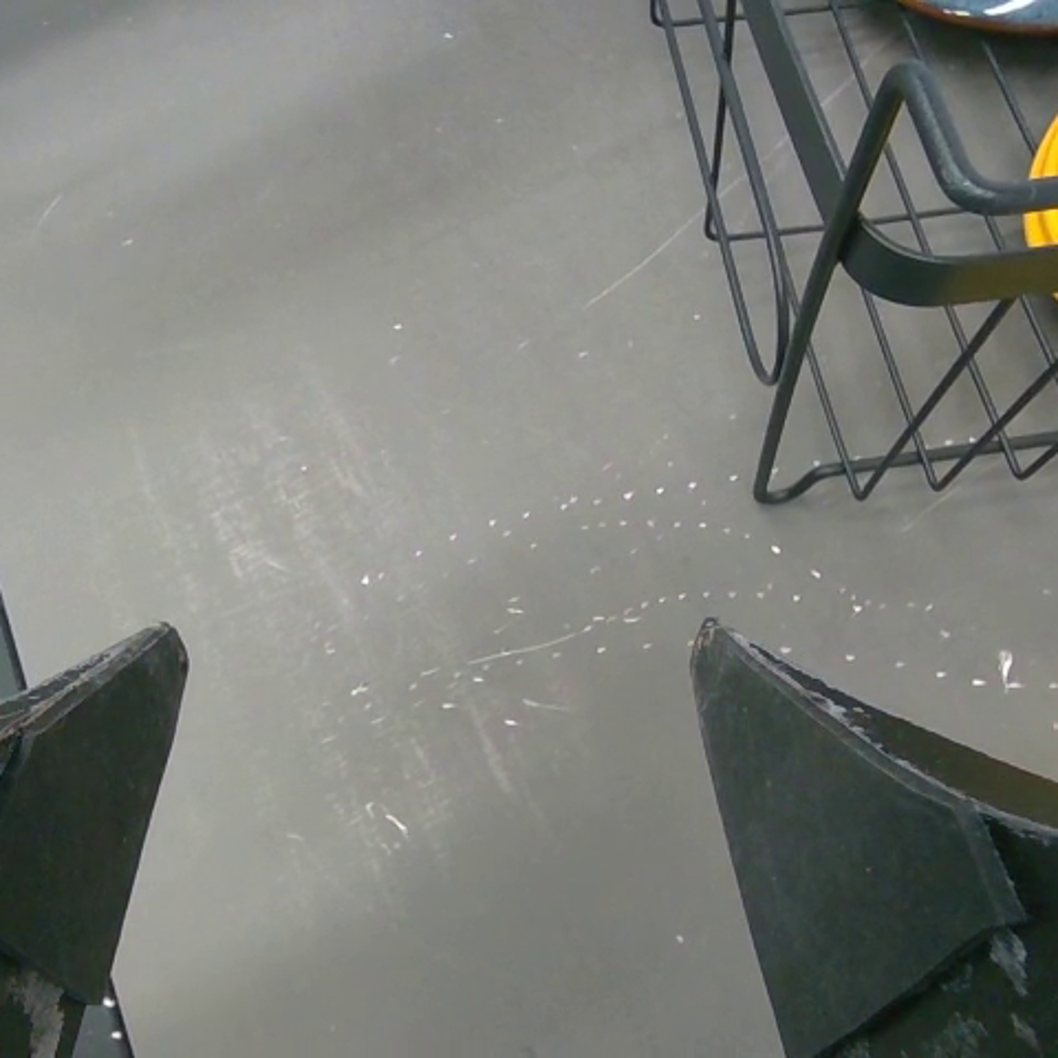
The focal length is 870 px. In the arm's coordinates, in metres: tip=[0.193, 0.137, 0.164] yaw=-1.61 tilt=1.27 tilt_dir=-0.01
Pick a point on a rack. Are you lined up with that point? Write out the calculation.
Rack: at (895, 274)
Spot straight below the gripper: (494, 774)
Offset right in the picture ≈ 0.093 m
Offset up in the picture ≈ 0.077 m
Picture right, in the arm's axes = (cos(yaw), sin(yaw)) = (cos(-1.61), sin(-1.61)) = (-0.039, -0.999)
Picture up, in the arm's axes = (-sin(yaw), cos(yaw)) = (0.999, -0.039)
Move = offset right × picture right + offset up × picture up = 0.093 × (-0.039, -0.999) + 0.077 × (0.999, -0.039) = (0.073, -0.096) m
Target = tip + move = (0.193, 0.137) + (0.073, -0.096) = (0.266, 0.041) m
Length of the move = √(0.073² + (-0.096)²) = 0.121 m
Lined up (within 0.02 m)? 0.121 ≥ 0.02, so no
